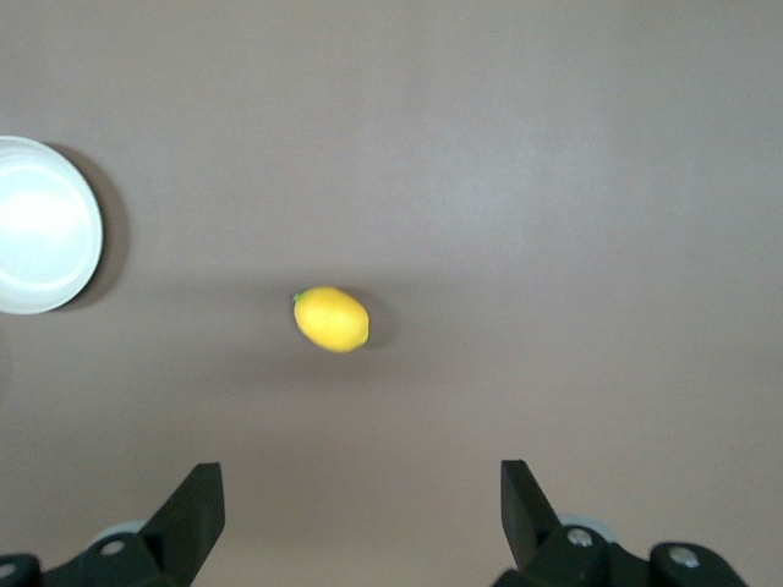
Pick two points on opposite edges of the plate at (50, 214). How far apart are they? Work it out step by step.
Physical size: about 18.1 cm
Endpoints: (51, 148), (51, 308)
Size in the image = 308 - 148 = 160 px
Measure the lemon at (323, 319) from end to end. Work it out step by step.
Physical size: about 7.9 cm
Endpoints: (296, 319), (368, 319)
Size in the image = 368 - 296 = 72 px
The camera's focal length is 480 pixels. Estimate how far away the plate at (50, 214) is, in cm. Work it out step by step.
Depth = focal length * physical size / size in the image = 480 * 18.1 / 160 = 54.3 cm
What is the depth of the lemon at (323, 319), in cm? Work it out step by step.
Depth = focal length * physical size / size in the image = 480 * 7.9 / 72 = 52.7 cm
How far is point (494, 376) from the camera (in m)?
0.56
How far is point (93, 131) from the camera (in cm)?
53.6
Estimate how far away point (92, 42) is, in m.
0.52
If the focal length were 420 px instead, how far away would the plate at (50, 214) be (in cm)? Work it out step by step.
Depth = focal length * physical size / size in the image = 420 * 18.1 / 160 = 47.5 cm
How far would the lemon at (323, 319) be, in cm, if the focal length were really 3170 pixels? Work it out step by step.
Depth = focal length * physical size / size in the image = 3170 * 7.9 / 72 = 347.8 cm
